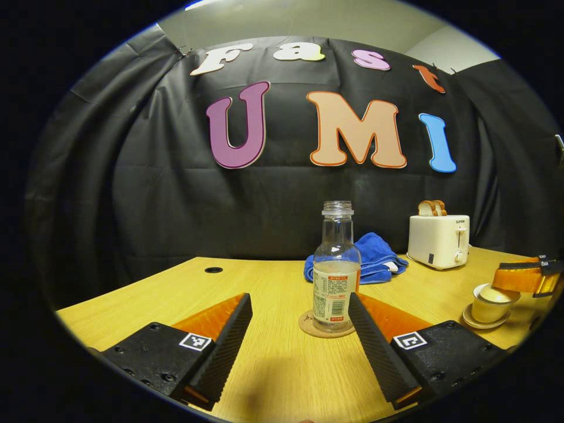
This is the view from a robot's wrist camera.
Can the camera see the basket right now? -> No
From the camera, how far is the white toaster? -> Approx. 13.2in
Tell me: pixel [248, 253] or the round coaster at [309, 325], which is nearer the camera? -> The round coaster at [309, 325]
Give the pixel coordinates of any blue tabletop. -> No blue tabletop in view, so I can't say.
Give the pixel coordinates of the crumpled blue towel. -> [379, 258]
